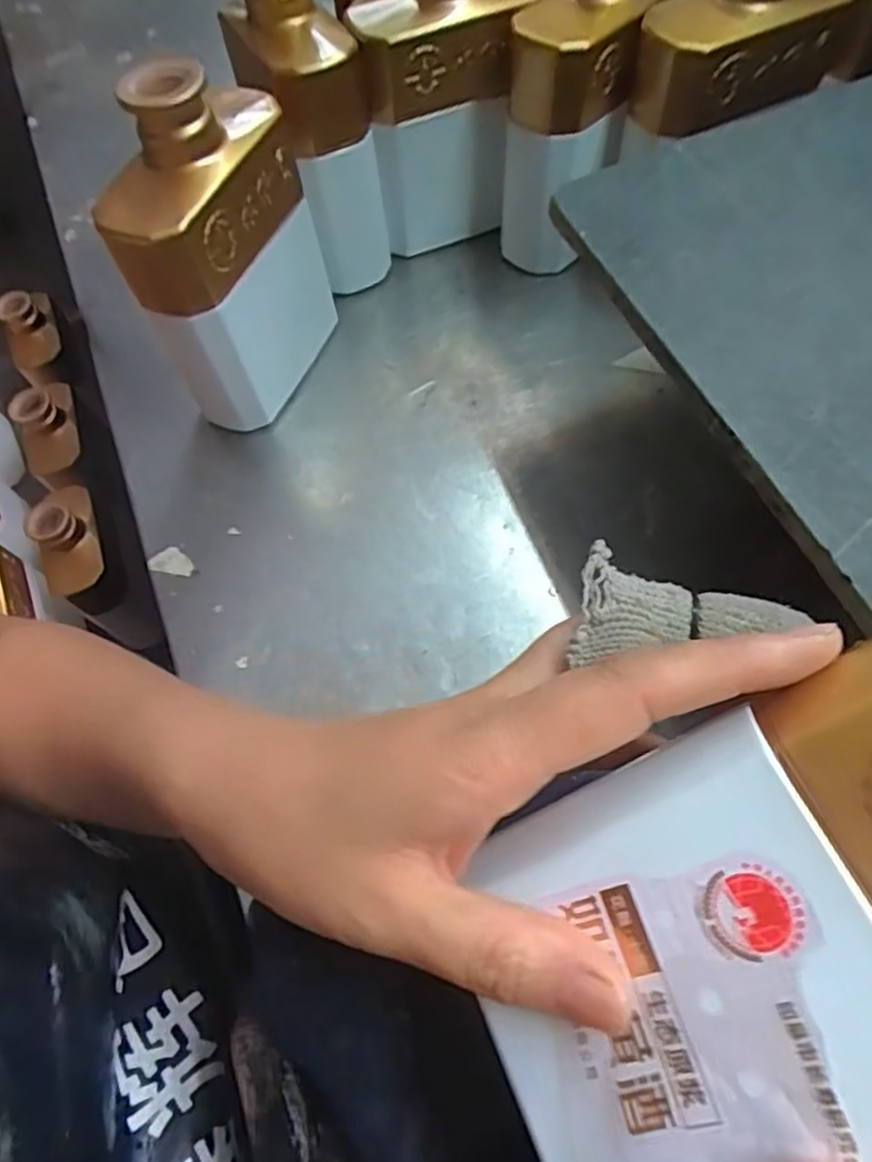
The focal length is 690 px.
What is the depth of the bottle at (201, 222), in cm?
37.2
